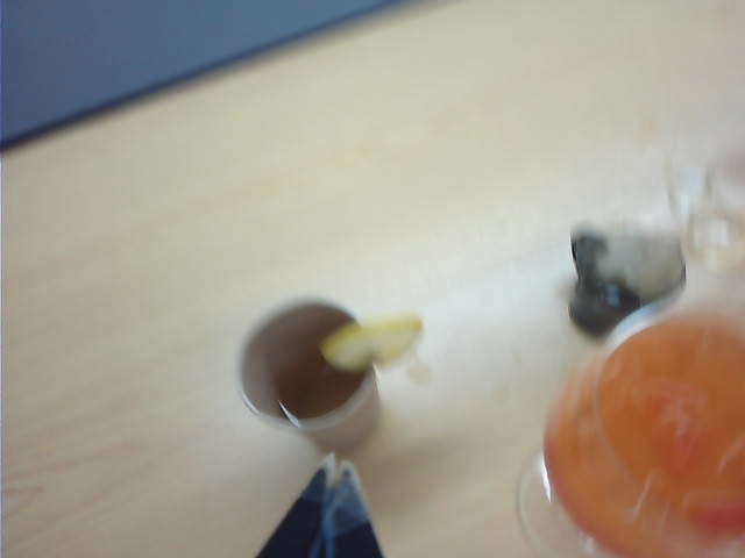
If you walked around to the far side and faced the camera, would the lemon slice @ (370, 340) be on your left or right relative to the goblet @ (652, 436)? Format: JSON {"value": "right"}
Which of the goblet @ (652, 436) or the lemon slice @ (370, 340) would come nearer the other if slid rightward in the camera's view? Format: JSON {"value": "the lemon slice"}
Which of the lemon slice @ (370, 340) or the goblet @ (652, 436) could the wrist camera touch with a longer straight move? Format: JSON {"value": "the lemon slice"}
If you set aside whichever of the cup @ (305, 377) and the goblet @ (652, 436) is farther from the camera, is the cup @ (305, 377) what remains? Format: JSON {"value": "no"}
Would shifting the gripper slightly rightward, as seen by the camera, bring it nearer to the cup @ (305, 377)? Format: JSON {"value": "no"}
